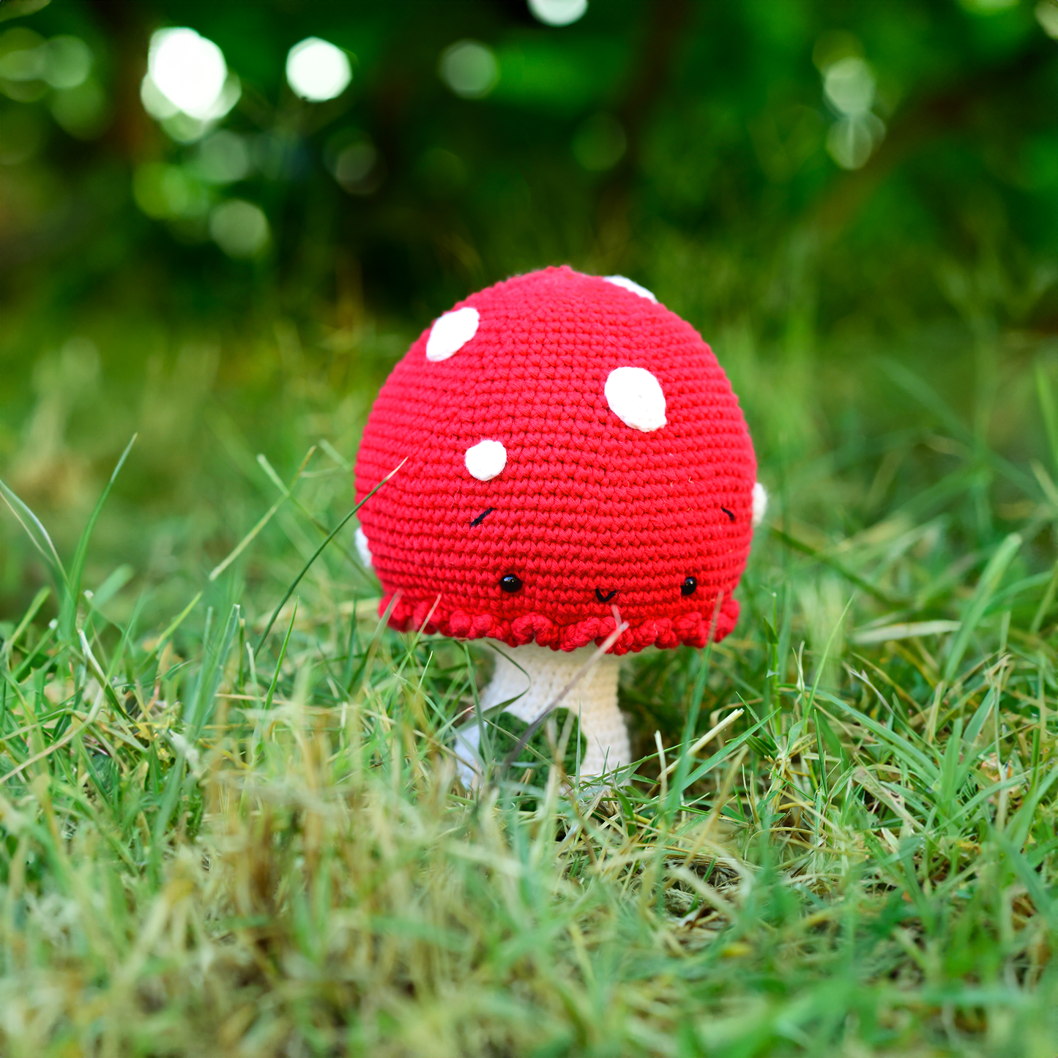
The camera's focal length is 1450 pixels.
The true width of the crochet mushroom toy is 4.8 inches.
Physically, the crocheted ribbed edge is about 4.3 inches in length.
In reality, the white stem is 1.9 inches wide.
Edge to edge, the white polka dot @ (636, 398) spans 0.7 inches.
From the lens, the white polka dot @ (636, 398) is about 17.6 inches away.
